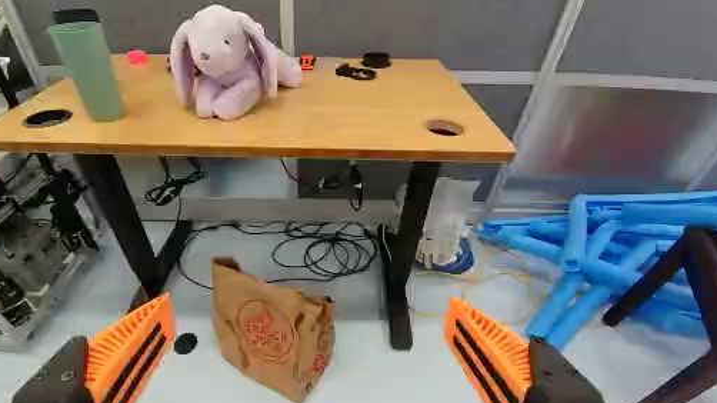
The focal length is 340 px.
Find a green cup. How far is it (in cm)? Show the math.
Location: (80, 45)
Edges: (72, 78), (111, 60)
Span in pixels = sqrt((111 - 72)^2 + (78 - 60)^2) = 43 px
Actual span ≈ 7.7 cm
Depth = focal length * actual span / span in pixels = 340 * 7.7 / 43 = 60.9 cm
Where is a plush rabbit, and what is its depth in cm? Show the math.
Location: (220, 42)
Edges: (176, 86), (266, 39)
Span in pixels = sqrt((266 - 176)^2 + (86 - 39)^2) = 102 px
Actual span ≈ 20.2 cm
Depth = focal length * actual span / span in pixels = 340 * 20.2 / 102 = 67.3 cm
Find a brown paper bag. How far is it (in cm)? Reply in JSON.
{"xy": [274, 330], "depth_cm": 91.4}
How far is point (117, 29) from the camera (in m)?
1.083
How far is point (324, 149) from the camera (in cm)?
62.5
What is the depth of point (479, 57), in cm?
110.7
